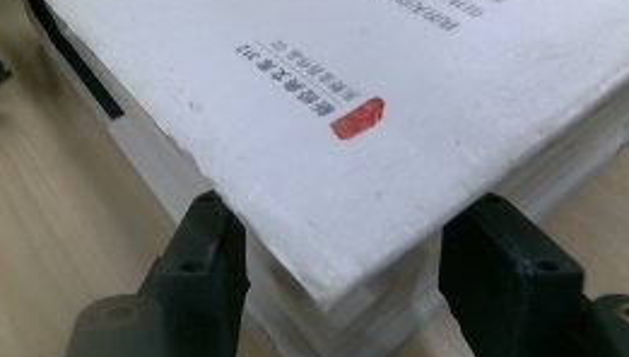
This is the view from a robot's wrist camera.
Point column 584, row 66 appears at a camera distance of 3.1 in.
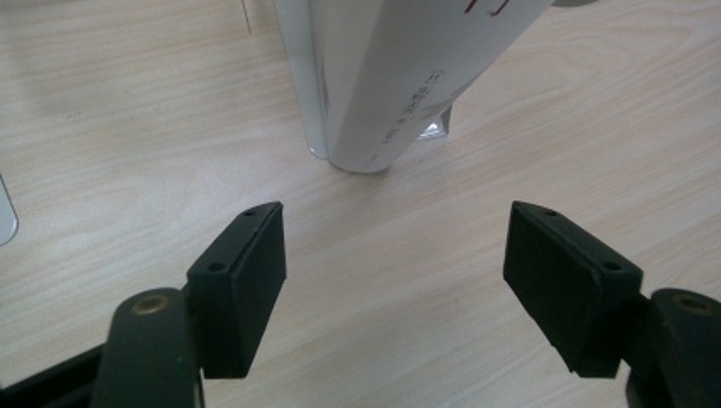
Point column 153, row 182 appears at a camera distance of 7.6 in.
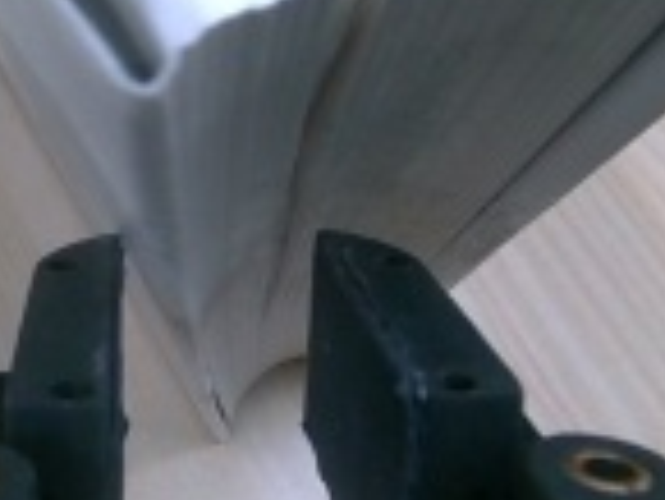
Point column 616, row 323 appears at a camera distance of 11.5 in.
